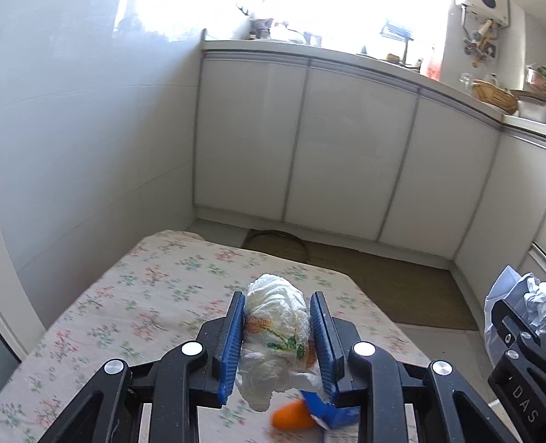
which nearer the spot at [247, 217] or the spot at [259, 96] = the spot at [259, 96]
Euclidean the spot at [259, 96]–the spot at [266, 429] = 92.7 cm
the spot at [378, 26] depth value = 87.6 cm
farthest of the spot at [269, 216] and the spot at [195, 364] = the spot at [269, 216]
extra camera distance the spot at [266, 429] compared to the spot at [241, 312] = 12.4 cm
